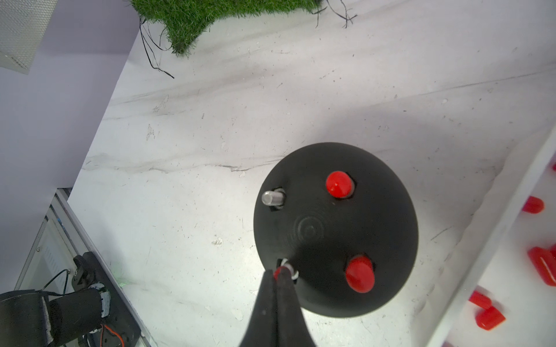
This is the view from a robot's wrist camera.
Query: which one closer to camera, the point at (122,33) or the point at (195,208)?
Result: the point at (195,208)
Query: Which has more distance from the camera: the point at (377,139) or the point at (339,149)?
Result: the point at (377,139)
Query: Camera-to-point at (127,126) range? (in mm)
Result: 396 mm
